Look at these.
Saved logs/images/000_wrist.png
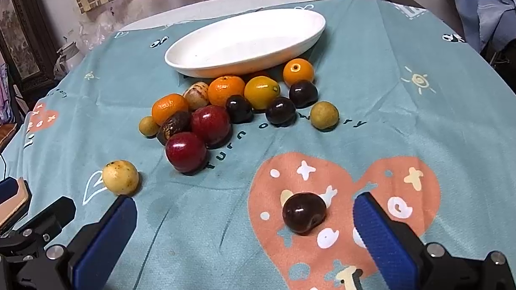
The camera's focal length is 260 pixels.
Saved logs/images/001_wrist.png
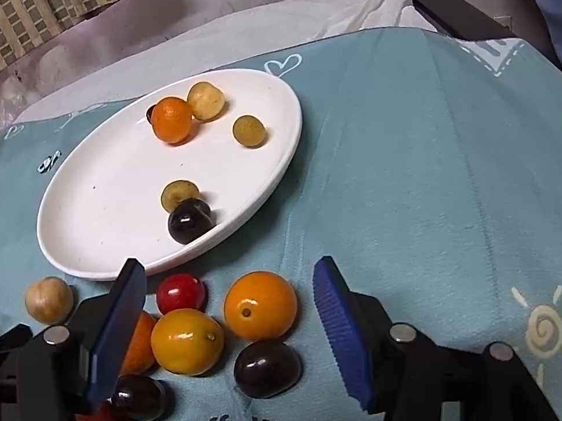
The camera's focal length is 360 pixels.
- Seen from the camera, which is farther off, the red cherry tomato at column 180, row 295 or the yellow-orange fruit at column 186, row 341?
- the red cherry tomato
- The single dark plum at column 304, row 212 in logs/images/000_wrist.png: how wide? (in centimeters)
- 3.2cm
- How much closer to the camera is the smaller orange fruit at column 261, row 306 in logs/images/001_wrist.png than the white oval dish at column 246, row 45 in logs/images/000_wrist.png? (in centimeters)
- 27.3cm
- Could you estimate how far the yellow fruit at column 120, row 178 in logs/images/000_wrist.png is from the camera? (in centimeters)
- 23.0cm
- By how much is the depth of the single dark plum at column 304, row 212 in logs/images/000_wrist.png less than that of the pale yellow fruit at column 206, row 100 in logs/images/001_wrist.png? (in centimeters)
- 17.5cm
